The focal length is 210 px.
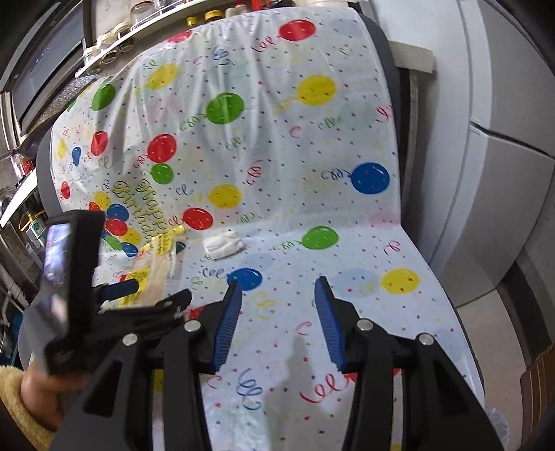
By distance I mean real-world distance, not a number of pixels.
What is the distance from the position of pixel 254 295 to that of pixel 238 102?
0.24 metres

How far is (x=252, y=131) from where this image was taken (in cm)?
25.0

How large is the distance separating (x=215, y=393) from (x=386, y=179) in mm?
317

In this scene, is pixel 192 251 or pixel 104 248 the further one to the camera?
pixel 104 248

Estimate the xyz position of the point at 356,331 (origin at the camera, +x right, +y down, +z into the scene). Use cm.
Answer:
(3.1, 3.8, 7.3)

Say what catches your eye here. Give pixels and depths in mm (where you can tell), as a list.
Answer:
- yellow sleeve [13,399]
- wrapper [153,274]: 266 mm
- tissue [224,245]: 290 mm

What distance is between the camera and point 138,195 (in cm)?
29.5

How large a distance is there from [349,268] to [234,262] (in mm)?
151

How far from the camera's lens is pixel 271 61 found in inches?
8.13

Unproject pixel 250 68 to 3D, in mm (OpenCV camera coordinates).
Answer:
(-34, -211, 212)

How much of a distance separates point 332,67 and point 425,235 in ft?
1.45

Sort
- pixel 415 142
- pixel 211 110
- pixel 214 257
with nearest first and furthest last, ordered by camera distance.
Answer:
pixel 211 110
pixel 214 257
pixel 415 142

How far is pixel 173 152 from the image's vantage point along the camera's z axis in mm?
259

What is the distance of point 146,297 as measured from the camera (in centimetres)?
23.3

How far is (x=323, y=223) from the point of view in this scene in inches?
12.01

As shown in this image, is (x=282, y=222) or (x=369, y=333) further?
(x=282, y=222)

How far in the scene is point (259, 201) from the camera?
0.989 ft

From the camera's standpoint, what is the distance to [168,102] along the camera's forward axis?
22.5cm
